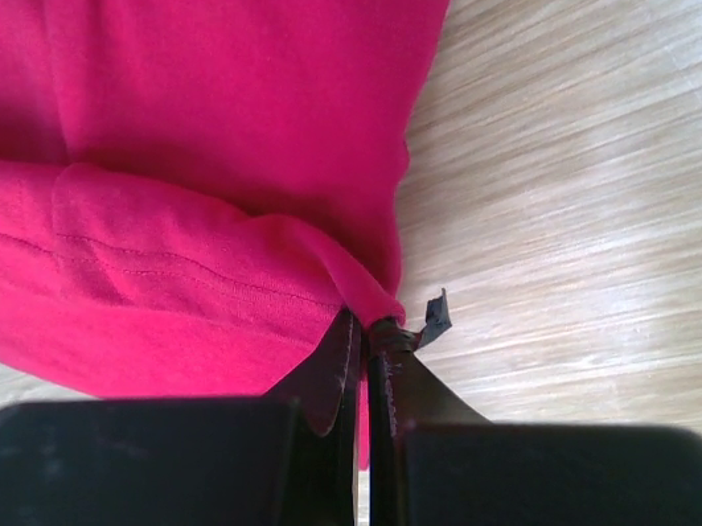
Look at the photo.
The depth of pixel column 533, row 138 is 13.4 cm.
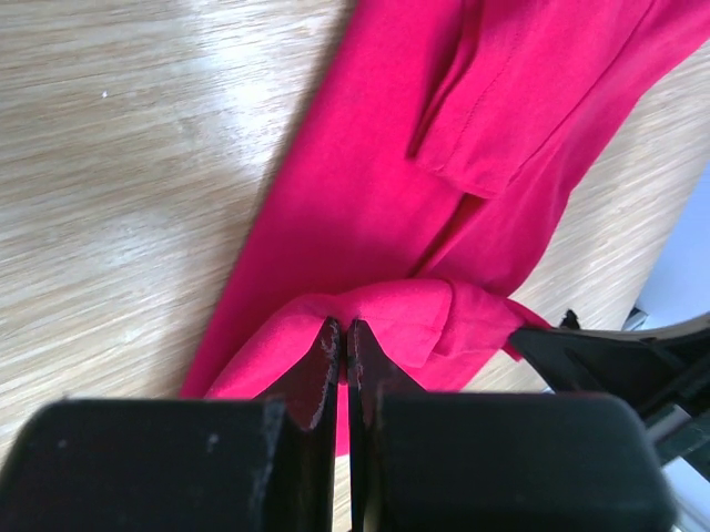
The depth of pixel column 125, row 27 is 11.9 cm.
